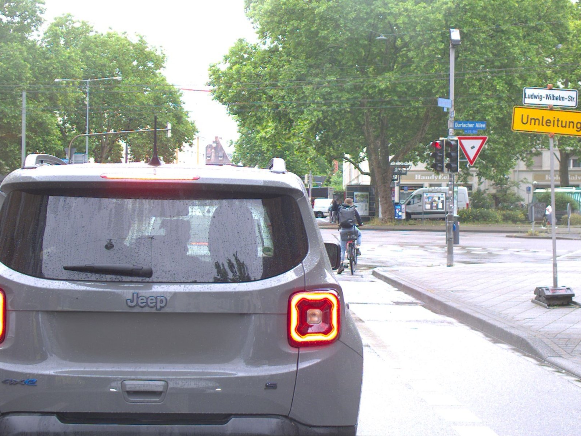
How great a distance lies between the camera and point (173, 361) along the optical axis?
15.8 ft

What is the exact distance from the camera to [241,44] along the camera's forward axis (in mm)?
79258

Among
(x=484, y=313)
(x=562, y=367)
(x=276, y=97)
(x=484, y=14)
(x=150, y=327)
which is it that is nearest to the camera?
(x=150, y=327)

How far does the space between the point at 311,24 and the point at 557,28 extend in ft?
47.0

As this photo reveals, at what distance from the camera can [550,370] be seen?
11.8m

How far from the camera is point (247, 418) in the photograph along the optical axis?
15.7 feet

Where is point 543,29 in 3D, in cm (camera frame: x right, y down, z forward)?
(1546, -1139, 7608)

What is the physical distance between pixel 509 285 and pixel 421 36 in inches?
2340

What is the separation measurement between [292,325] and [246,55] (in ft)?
241

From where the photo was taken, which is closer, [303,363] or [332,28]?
[303,363]

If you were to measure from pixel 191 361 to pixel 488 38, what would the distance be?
219 feet

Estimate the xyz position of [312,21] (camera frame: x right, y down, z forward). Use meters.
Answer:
(1.26, -11.22, 71.46)

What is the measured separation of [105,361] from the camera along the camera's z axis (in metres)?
4.73

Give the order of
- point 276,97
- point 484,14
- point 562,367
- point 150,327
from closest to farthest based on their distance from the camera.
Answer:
point 150,327 → point 562,367 → point 484,14 → point 276,97

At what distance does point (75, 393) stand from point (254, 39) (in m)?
74.8

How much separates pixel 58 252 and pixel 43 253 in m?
0.14

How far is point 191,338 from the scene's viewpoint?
482cm

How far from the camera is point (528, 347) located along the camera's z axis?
13676mm

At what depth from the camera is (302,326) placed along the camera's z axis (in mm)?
4919

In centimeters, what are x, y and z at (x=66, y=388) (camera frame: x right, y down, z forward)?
(-85, 64, 473)

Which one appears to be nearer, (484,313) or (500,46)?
(484,313)

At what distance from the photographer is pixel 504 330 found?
1470 centimetres

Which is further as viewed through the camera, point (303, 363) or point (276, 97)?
point (276, 97)
